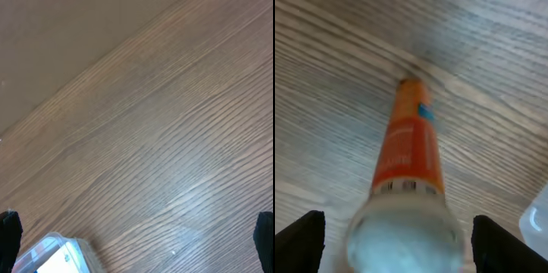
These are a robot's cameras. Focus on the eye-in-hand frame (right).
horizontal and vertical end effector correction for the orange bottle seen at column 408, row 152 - 0.005 meters to the right, 0.026 meters up
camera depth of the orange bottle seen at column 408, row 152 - 0.094 meters
